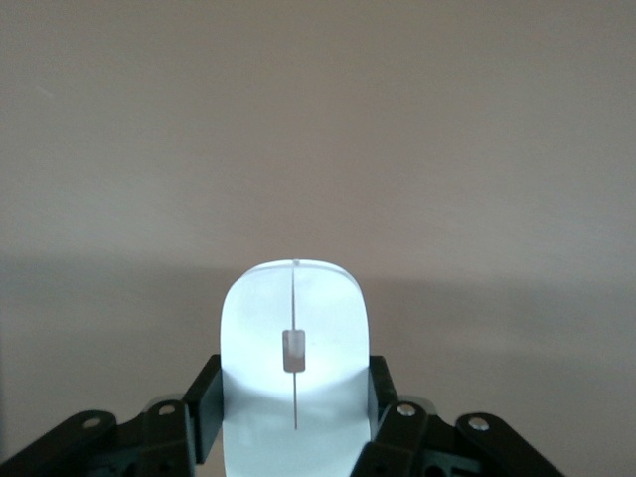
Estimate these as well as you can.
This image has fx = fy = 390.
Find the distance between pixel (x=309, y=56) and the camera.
approximately 26 centimetres
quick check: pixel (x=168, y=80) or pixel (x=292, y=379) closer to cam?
pixel (x=292, y=379)
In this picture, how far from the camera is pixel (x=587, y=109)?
approximately 26 centimetres
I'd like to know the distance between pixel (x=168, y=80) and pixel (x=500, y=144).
approximately 23 centimetres
